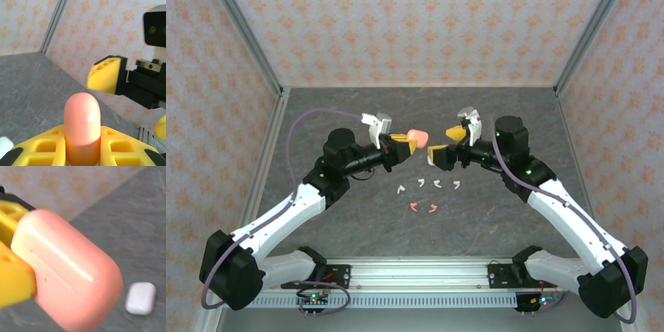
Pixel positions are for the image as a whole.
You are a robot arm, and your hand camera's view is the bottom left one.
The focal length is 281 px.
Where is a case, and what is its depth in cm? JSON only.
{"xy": [70, 271], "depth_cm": 11.9}
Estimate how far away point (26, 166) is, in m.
0.72
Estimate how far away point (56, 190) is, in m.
0.79
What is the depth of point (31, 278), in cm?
12.8
